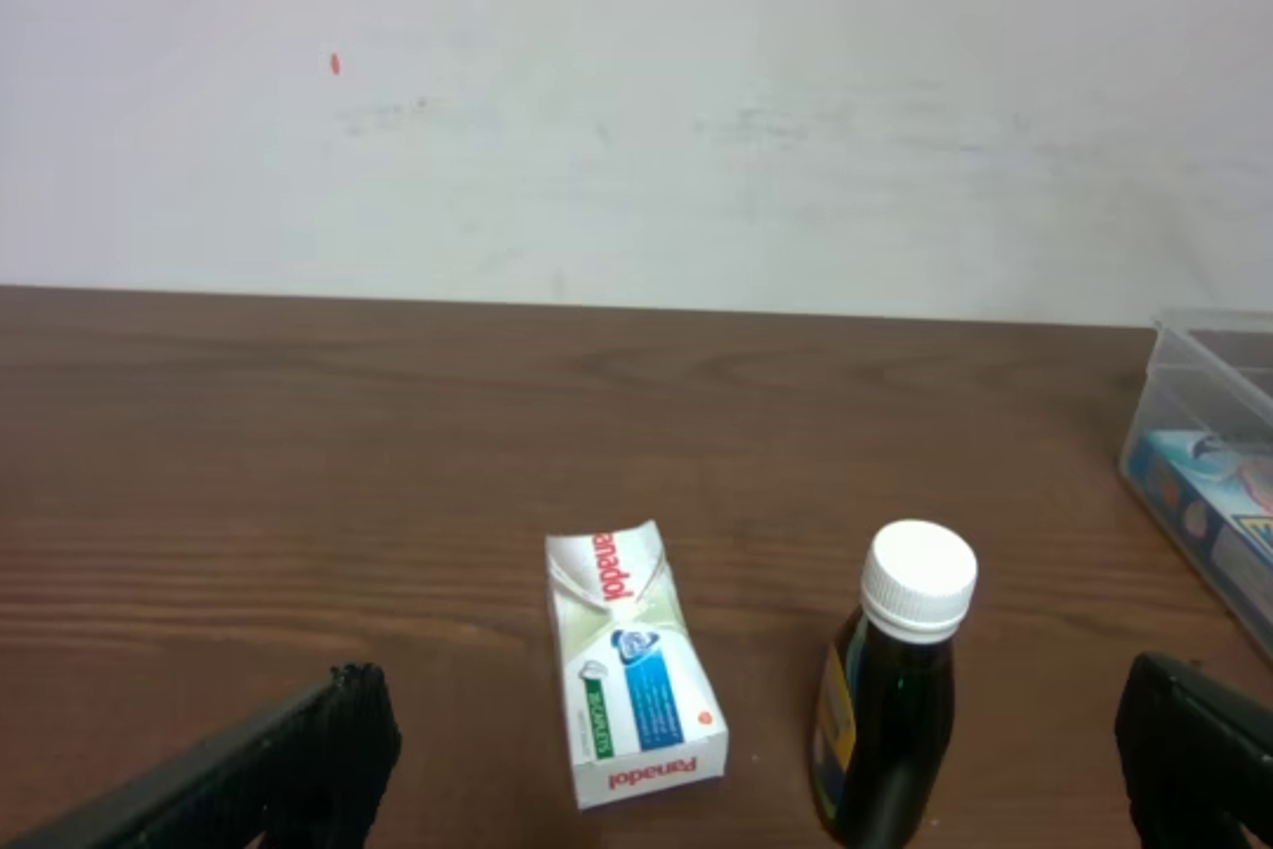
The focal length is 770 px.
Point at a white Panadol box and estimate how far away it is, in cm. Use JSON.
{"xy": [647, 732], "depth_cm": 24.7}
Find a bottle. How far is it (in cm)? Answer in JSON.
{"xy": [882, 729], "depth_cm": 22.1}
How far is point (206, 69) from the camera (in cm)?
50.1
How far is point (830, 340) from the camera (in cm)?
59.4
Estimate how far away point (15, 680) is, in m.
0.283
